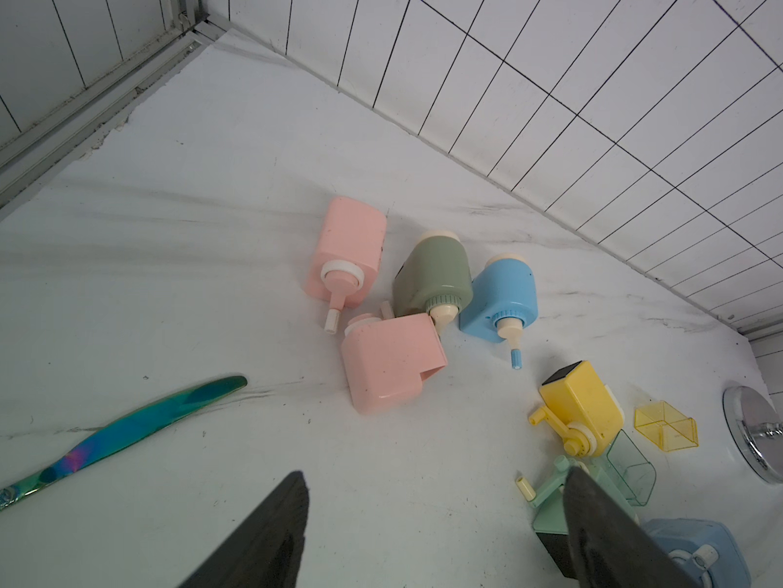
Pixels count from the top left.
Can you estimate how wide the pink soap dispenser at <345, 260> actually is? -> 5.2 cm
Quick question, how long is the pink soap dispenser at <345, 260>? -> 10.9 cm
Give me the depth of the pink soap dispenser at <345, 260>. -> 26.2 cm
